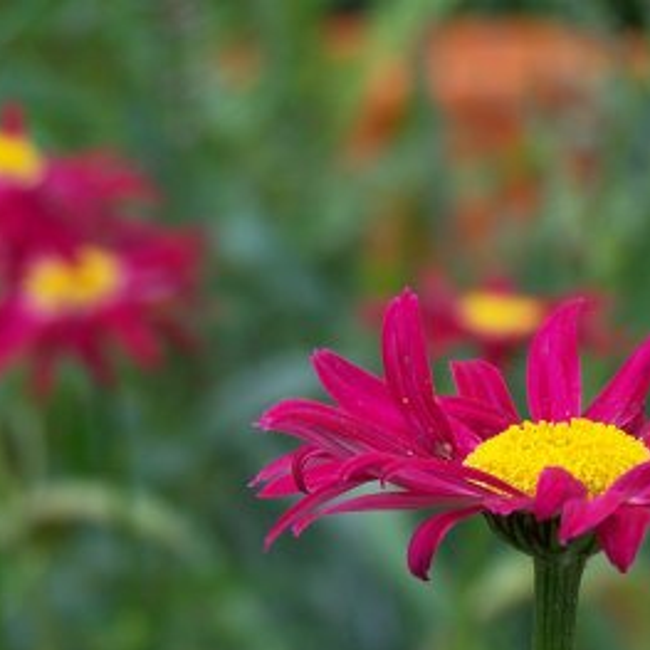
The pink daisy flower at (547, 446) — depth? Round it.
The depth is 39cm.
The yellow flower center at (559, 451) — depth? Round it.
The depth is 39cm.
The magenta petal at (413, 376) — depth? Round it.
The depth is 40cm.
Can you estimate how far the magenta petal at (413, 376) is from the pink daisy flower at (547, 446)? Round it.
~2cm
